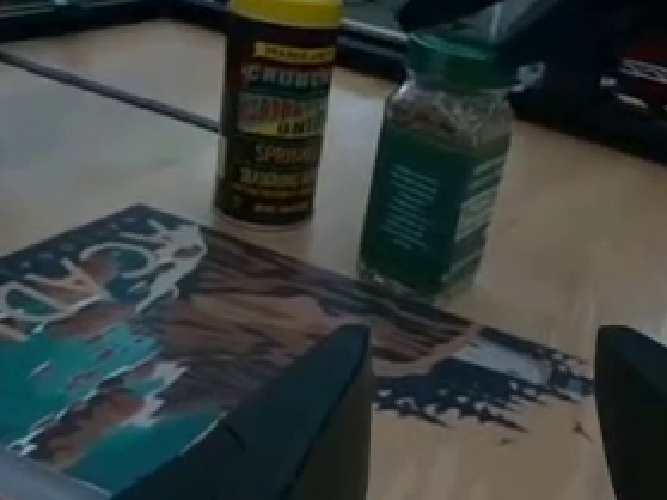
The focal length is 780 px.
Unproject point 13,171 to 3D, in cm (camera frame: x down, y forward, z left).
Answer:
(-3.8, 38.6, 15.2)

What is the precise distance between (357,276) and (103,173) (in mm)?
148

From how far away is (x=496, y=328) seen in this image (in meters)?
0.32

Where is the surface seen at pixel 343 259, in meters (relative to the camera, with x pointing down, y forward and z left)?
(0.004, 0.354, -0.005)

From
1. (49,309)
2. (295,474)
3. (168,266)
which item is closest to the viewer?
(295,474)

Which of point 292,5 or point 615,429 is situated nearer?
point 615,429

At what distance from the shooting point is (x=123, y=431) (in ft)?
0.73

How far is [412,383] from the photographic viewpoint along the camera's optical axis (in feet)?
0.88

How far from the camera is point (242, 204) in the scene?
0.37m

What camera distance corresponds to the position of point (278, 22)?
32.9 centimetres

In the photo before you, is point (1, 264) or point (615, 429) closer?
point (615, 429)

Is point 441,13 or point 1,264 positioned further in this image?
point 441,13

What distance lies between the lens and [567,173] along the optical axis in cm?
49.4

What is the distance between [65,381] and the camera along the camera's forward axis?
0.24 metres

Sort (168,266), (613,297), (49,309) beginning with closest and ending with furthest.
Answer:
(49,309)
(168,266)
(613,297)

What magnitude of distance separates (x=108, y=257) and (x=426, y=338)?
0.417 feet

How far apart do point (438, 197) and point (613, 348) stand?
0.697ft

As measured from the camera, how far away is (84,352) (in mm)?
253

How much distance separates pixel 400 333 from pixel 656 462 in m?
0.21

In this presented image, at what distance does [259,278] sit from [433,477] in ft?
0.40

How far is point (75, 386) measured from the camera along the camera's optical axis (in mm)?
238

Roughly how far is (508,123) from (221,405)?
0.16 meters

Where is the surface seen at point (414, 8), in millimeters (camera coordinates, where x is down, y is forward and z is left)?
(-100, 317, -34)
